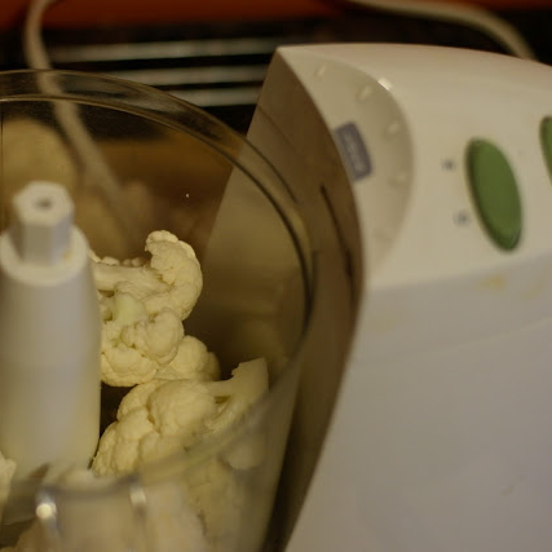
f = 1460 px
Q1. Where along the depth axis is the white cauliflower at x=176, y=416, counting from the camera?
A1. 0.455 m

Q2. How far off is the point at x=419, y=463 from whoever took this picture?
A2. 0.442 m

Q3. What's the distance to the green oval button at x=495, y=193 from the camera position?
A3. 0.408 m

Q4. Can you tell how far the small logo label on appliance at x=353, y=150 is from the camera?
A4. 0.420 m

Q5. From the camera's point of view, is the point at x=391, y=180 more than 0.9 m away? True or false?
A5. false

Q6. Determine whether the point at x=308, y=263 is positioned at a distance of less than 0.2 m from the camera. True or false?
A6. false

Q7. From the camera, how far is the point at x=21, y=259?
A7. 0.400 m

